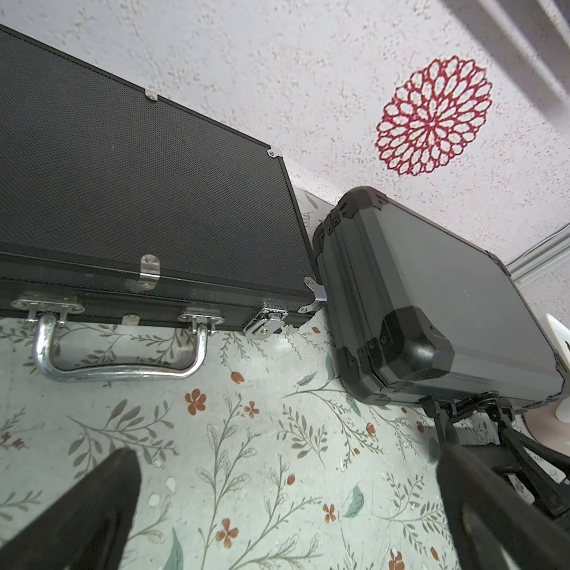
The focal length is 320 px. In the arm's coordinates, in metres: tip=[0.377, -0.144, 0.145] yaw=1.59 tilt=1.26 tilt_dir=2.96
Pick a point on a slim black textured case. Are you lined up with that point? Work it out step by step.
Slim black textured case: at (35, 176)
Spot straight below the gripper: (167, 524)
Offset right in the picture ≈ -0.134 m
Offset up in the picture ≈ 0.148 m
Picture right, in the arm's axes = (cos(yaw), sin(yaw)) = (cos(1.59), sin(1.59)) = (-0.019, 1.000)
Picture up, in the arm's axes = (-sin(yaw), cos(yaw)) = (-1.000, -0.019)
Move = offset right · picture right + offset up · picture up = -0.134 · (-0.019, 1.000) + 0.148 · (-1.000, -0.019) = (-0.145, -0.137) m
Goal = tip + move = (0.377, -0.144) + (-0.145, -0.137) = (0.232, -0.281) m
Distance to move = √((-0.145)² + (-0.137)²) = 0.199 m
Lined up (within 0.02 m)? 0.199 ≥ 0.02, so no
